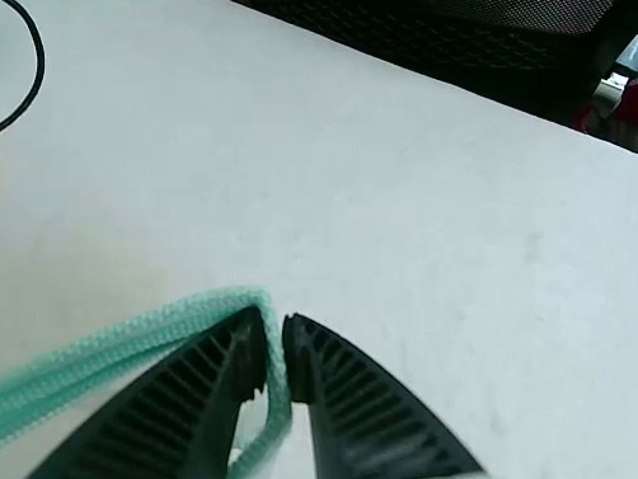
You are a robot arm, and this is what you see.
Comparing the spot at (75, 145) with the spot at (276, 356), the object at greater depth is the spot at (75, 145).
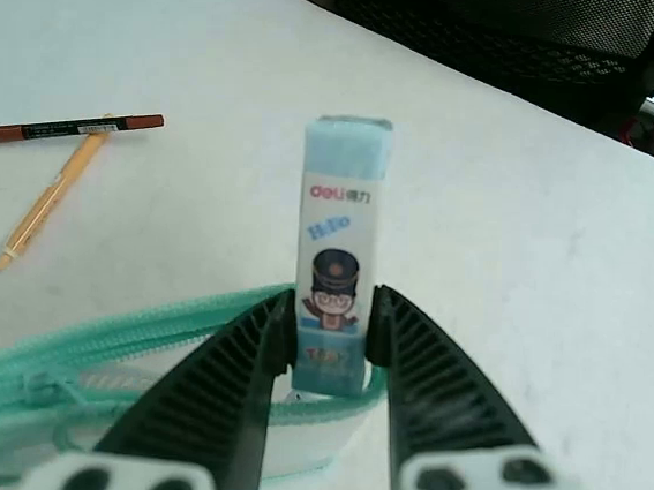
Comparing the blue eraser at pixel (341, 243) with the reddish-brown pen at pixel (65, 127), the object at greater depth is the reddish-brown pen.
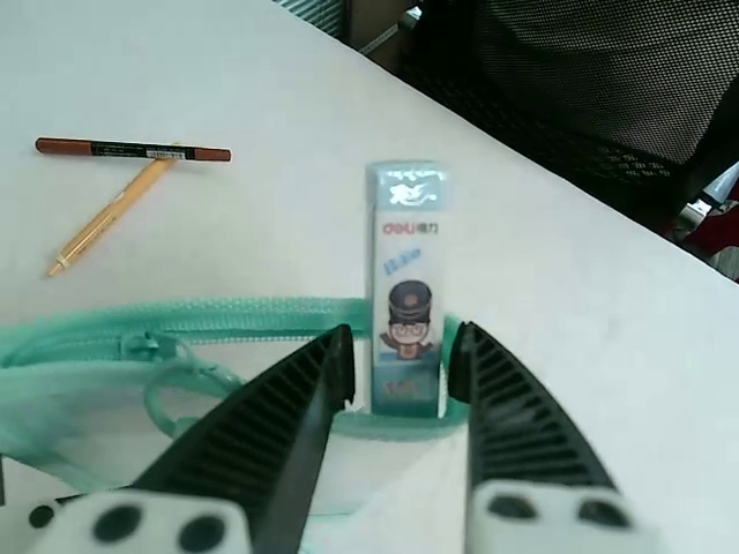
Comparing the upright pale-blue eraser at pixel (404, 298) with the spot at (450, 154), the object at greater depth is the spot at (450, 154).
